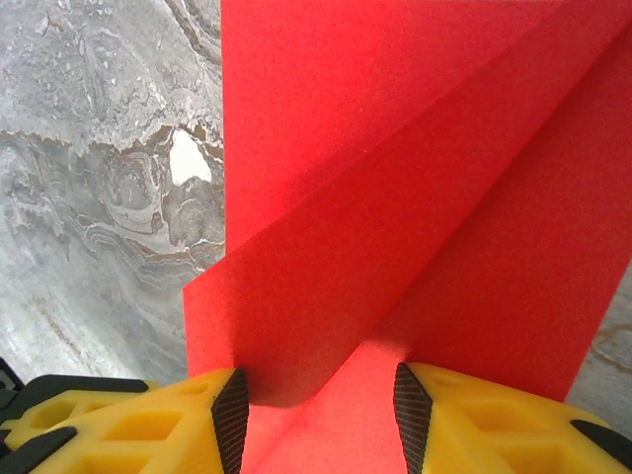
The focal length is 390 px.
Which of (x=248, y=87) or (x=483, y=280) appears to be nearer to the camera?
(x=483, y=280)

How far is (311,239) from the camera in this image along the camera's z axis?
0.273ft

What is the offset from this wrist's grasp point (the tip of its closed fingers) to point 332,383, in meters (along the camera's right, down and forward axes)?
(0.003, 0.005, 0.013)

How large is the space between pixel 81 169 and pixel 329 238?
146 millimetres

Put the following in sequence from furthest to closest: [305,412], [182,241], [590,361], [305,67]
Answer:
[182,241] → [305,412] → [305,67] → [590,361]

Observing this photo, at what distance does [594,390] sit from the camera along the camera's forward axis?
0.227ft

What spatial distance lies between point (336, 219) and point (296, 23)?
0.046 m

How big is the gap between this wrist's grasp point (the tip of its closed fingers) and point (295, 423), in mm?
35

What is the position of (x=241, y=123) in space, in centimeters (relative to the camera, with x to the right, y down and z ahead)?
(-2.1, -3.1, 10.5)

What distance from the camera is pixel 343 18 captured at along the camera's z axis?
3.15 inches

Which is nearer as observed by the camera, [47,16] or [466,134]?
[466,134]

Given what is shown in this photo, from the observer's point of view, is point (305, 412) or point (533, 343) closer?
point (533, 343)

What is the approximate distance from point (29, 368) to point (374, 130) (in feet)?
1.296

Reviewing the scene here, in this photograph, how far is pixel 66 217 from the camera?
0.654ft

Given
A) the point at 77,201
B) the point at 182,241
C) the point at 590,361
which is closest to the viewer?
the point at 590,361

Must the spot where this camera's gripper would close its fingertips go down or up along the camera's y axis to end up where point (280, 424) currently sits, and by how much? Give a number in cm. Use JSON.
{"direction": "down", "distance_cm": 1.8}

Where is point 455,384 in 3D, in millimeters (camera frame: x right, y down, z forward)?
(28, 29, 77)

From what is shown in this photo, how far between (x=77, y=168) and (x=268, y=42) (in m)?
0.130

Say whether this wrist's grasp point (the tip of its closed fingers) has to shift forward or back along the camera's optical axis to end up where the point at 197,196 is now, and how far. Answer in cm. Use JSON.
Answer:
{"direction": "forward", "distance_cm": 3.3}

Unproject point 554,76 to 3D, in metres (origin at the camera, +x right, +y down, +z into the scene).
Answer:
(0.038, -0.026, 0.061)

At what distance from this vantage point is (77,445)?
0.060 metres

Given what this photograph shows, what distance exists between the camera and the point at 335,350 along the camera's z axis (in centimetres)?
9.4

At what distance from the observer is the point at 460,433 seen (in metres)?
0.060

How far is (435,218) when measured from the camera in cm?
7.6

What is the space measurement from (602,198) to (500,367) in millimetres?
37

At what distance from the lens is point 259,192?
10.7cm

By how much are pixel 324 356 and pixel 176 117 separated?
0.087 metres
